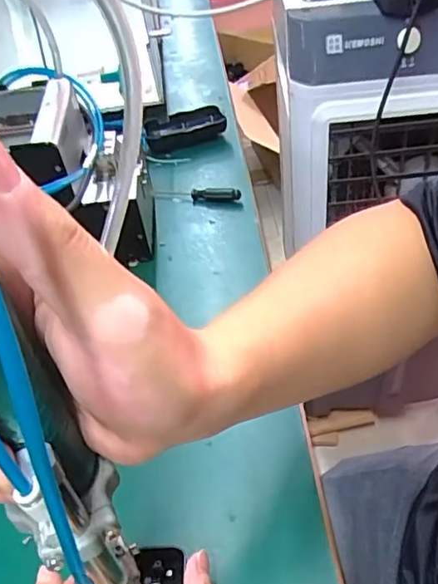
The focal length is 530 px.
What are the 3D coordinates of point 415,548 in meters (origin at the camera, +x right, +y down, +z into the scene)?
(0.169, 0.222, 0.422)

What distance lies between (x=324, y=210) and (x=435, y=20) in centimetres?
25.2

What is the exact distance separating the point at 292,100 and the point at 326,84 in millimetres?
48

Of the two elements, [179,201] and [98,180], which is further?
[179,201]

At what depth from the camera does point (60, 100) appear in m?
0.536

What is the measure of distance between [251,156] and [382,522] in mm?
1605

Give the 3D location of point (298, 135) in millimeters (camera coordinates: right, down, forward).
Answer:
(104, -199, 707)

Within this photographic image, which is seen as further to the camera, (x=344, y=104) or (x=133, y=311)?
(x=344, y=104)

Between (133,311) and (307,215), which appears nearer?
(133,311)

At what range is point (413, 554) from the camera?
420 mm

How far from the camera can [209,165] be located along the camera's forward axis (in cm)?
69.4

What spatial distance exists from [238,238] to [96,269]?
435 mm

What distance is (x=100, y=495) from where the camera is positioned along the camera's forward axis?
21.3 cm

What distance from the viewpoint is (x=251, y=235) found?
0.589 meters

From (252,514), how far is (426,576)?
16.6cm

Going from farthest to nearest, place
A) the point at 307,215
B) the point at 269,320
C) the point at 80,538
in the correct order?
the point at 307,215
the point at 269,320
the point at 80,538

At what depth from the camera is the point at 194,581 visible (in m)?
0.302

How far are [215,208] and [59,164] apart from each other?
0.194 m

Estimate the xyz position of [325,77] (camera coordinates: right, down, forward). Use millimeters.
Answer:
(127, -249, 651)

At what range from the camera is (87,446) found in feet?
0.712

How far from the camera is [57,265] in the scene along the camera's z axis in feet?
0.505

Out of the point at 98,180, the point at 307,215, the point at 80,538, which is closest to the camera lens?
the point at 80,538

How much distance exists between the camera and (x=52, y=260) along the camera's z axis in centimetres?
15.3
